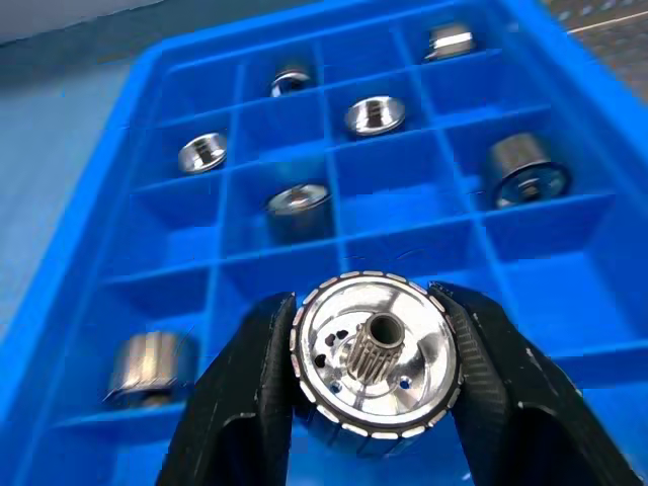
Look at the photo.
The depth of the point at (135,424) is thirteen centimetres.
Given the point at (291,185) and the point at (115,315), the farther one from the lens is the point at (291,185).
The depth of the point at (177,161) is twenty-two centimetres.
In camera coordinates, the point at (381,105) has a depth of twenty-one centimetres.
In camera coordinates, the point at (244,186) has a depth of nineteen centimetres.
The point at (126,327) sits sixteen centimetres from the camera.
